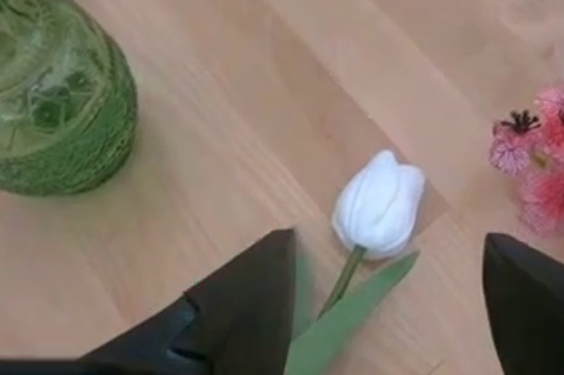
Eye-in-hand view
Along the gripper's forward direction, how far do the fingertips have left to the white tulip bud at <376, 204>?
Approx. 4.1in
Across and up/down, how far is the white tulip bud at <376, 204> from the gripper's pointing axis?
Right: 0.1in / down: 1.5in
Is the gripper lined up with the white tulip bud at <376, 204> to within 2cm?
No
